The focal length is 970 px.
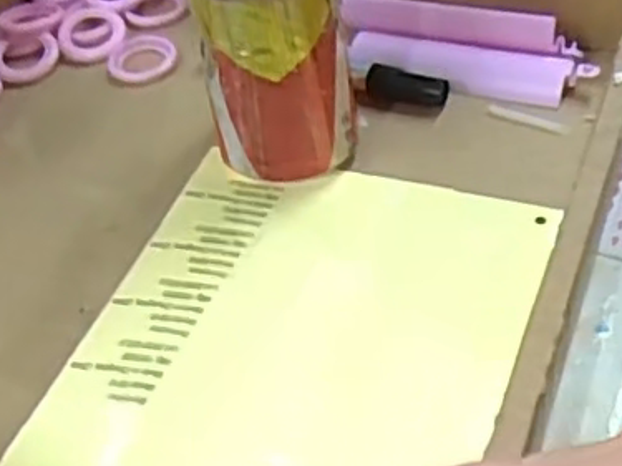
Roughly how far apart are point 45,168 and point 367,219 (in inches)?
6.71

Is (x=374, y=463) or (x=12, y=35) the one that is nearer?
(x=374, y=463)

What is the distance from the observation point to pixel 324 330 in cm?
38.6

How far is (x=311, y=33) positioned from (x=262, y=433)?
163mm

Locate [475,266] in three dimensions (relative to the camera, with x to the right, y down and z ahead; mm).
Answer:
(69, 14, 406)

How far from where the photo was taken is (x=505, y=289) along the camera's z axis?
1.295 feet

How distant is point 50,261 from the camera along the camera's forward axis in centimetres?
44.6

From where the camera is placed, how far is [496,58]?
48.5cm

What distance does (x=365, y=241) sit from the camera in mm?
420

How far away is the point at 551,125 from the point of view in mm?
464

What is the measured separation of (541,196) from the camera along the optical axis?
17.04 inches

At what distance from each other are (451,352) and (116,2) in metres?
0.31

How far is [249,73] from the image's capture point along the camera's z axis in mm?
410

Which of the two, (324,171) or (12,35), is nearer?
(324,171)

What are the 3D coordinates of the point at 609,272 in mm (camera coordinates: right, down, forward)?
(126, 17, 405)

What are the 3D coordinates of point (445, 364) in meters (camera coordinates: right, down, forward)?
(0.052, 0.051, 0.371)

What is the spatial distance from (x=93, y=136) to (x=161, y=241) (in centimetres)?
9.4

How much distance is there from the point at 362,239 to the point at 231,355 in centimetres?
8.2

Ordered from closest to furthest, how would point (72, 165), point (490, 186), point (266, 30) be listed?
point (266, 30) → point (490, 186) → point (72, 165)

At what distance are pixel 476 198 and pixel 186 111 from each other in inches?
6.06

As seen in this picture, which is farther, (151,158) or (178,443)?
(151,158)

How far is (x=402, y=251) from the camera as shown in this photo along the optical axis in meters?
0.42

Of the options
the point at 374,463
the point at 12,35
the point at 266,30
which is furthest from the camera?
the point at 12,35
